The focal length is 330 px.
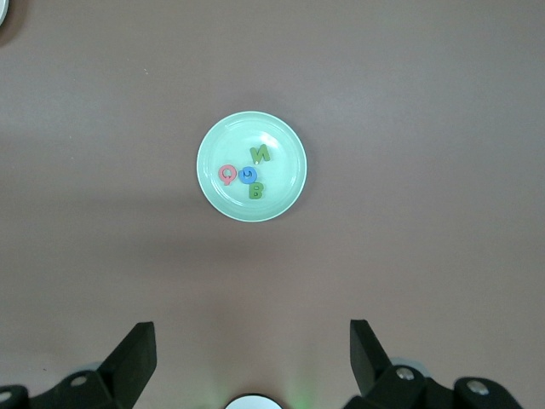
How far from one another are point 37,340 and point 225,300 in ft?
1.370

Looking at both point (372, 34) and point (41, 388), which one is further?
point (41, 388)

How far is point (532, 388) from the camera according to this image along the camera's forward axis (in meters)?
0.676

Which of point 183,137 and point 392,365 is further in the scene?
point 183,137

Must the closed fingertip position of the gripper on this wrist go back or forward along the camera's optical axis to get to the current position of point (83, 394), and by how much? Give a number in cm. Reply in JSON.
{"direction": "back", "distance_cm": 6.7}

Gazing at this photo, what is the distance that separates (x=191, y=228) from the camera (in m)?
0.641

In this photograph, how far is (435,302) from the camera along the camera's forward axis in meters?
0.650

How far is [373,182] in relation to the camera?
2.013 ft

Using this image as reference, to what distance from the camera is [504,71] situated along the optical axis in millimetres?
572

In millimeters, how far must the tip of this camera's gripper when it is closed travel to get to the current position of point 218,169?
477

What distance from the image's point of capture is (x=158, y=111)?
1.983 feet

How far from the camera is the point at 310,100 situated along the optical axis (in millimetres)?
592

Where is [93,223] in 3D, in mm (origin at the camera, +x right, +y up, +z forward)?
(-357, -35, 647)

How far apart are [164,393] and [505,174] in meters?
0.817

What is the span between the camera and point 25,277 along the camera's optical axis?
67.2 centimetres

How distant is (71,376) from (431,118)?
24.94 inches

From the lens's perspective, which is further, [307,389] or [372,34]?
[307,389]

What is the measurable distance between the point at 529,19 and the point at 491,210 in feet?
1.090

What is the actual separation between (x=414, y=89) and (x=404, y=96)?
2.1 centimetres

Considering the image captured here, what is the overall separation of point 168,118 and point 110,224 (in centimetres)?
23.8

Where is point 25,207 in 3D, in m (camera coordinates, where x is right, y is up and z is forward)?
(-0.491, -0.003, 0.646)

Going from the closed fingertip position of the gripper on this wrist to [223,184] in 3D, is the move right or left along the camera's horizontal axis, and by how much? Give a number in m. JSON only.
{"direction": "left", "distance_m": 0.084}

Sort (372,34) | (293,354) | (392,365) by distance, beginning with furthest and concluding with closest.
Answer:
(293,354) → (372,34) → (392,365)

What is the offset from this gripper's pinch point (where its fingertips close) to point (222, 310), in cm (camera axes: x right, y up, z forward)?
(-9.4, -15.3, 50.5)

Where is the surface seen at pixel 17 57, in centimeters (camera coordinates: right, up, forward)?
(-46.8, 27.1, 59.6)

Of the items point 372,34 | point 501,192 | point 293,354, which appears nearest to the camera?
point 372,34

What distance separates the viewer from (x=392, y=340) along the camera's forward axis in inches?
26.29
